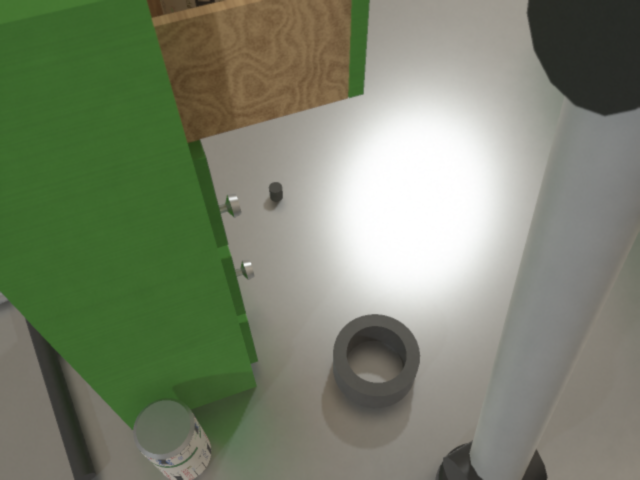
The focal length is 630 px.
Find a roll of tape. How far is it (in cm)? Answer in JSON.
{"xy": [383, 334], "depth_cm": 83.6}
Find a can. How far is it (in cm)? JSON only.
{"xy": [172, 439], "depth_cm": 67.1}
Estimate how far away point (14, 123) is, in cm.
35.8
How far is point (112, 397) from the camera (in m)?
0.699
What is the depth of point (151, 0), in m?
0.538
